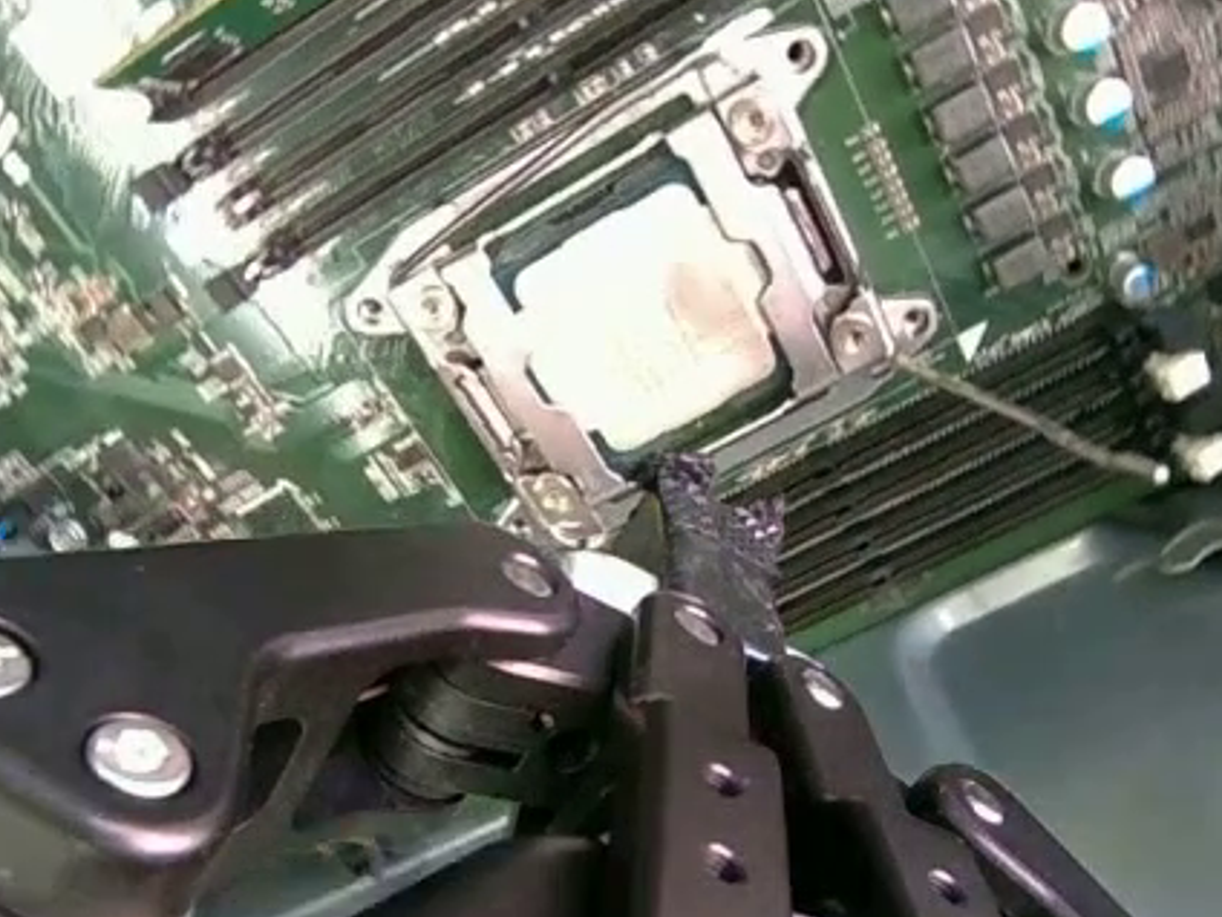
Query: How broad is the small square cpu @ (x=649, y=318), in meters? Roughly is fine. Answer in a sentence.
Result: The true width of the small square cpu @ (x=649, y=318) is 0.05 meters.
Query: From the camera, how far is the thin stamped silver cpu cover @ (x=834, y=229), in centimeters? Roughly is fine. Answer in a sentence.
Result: The camera is separated from the thin stamped silver cpu cover @ (x=834, y=229) by 21 centimeters.
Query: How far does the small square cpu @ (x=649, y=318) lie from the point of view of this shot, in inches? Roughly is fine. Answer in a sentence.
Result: The estimated depth of the small square cpu @ (x=649, y=318) from the camera is 9 inches.
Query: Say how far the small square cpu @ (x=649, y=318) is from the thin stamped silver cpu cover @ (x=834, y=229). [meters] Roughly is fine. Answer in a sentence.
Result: The distance separating the small square cpu @ (x=649, y=318) and the thin stamped silver cpu cover @ (x=834, y=229) is roughly 0.04 meters.
